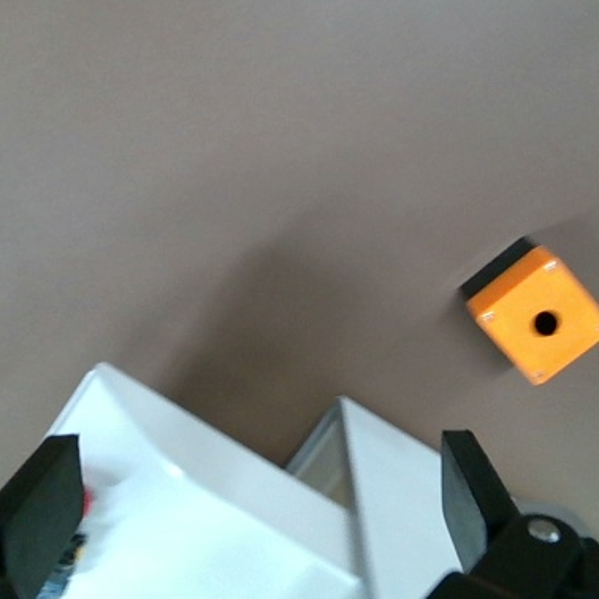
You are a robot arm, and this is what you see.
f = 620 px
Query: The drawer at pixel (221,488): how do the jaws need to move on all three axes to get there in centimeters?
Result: Left: 3.3 cm, down: 11.1 cm, forward: 16.9 cm.
